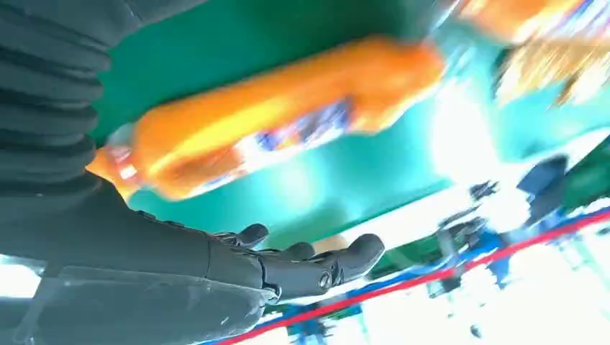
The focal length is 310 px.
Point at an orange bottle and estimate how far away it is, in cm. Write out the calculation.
Location: (344, 93)
Opposite edges: (271, 71), (297, 151)
Apparent size = √((297 − 271)² + (151 − 71)²) = 84 px
True size ≈ 6.7 cm
Distance from the camera = focal length × true size / apparent size = 310 × 6.7 / 84 = 24.7 cm
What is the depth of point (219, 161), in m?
0.25
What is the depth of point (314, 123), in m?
0.25
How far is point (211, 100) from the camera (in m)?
0.24
